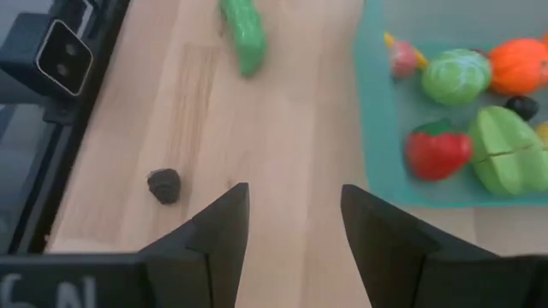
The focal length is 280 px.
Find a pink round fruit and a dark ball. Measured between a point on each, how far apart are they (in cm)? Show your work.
Pink round fruit: at (404, 63), depth ≈ 24.6 cm
Dark ball: at (522, 105), depth ≈ 24.7 cm
Offset in the image plane ≈ 11.4 cm
Depth offset = 24.7 - 24.6 = 0.1 cm
Total distance = √(offset in the image plane² + depth offset²) = √(11.4² + 0.1²) = 11.4 cm
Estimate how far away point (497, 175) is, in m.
0.212
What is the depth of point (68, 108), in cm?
22.0
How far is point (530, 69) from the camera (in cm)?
24.0
